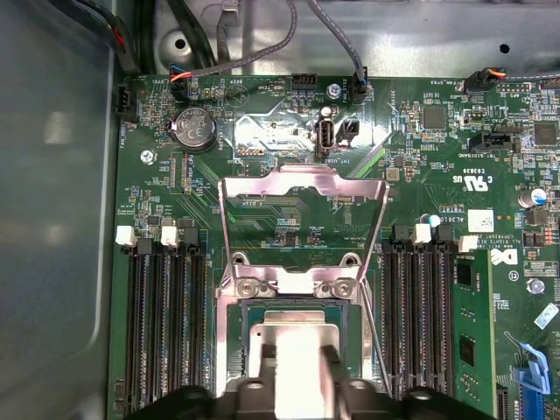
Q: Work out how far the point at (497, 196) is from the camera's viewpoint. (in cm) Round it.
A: Approx. 18 cm
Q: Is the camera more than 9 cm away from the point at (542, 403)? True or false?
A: True
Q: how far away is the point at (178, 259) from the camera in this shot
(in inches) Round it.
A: Approx. 7 in
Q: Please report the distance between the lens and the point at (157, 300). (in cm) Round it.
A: Approx. 17 cm
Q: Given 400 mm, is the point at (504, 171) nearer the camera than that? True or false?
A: True
